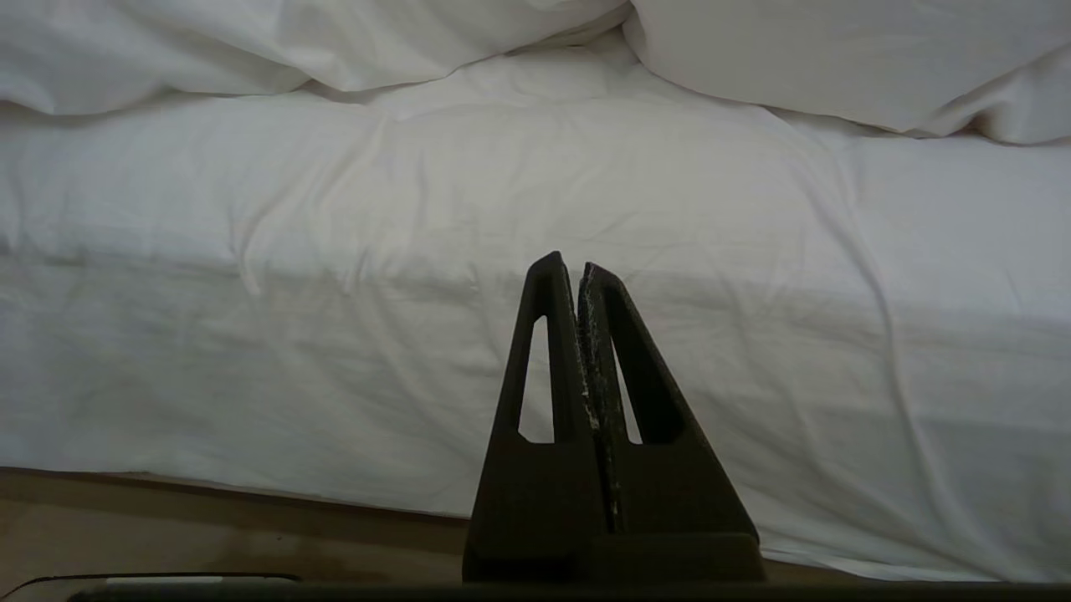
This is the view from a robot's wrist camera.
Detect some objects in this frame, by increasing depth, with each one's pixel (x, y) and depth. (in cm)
white duvet: [1000, 68], 30.7 cm
white bed sheet: [304, 292], 31.8 cm

